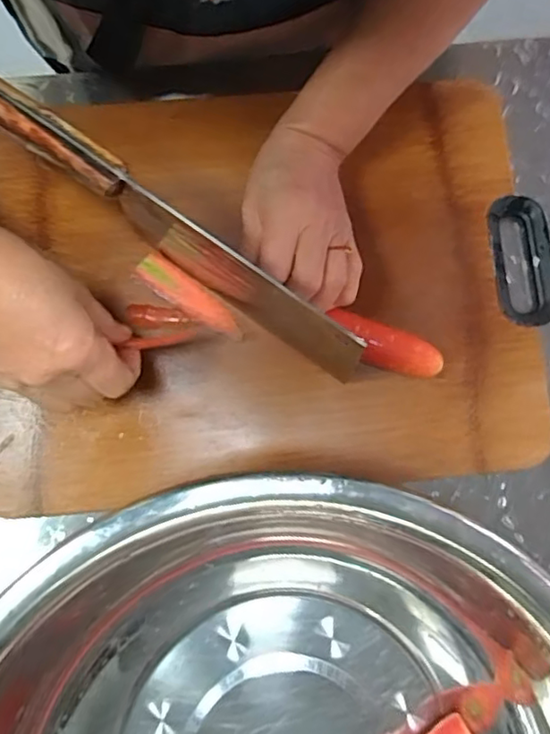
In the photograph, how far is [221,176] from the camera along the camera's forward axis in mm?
432

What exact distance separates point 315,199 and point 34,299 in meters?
0.174

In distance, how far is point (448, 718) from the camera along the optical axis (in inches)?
16.09

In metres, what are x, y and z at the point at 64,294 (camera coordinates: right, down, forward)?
(-0.113, -0.041, 0.330)

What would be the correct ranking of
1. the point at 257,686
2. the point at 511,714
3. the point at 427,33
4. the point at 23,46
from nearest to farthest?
1. the point at 427,33
2. the point at 511,714
3. the point at 257,686
4. the point at 23,46

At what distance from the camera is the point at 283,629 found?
440 mm

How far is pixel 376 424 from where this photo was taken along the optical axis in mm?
429

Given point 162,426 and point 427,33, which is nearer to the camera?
point 427,33

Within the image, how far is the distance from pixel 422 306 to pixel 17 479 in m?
0.305

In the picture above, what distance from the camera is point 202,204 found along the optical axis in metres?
0.434

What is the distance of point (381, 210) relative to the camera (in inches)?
17.16

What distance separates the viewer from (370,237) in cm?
43.5

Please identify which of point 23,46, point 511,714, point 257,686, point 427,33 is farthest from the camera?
point 23,46

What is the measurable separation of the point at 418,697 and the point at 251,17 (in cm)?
46.6

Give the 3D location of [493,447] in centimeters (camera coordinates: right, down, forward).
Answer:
(15.2, 5.4, 41.9)

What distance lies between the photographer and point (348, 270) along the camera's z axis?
1.256 feet

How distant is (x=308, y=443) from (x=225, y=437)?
5.8 centimetres

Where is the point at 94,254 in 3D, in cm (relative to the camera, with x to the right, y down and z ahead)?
(-13.1, -8.3, 43.8)

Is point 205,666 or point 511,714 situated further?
point 205,666

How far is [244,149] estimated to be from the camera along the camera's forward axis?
1.416ft

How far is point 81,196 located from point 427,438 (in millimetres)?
305

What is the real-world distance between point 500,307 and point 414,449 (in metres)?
0.120

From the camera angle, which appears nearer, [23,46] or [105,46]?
[105,46]
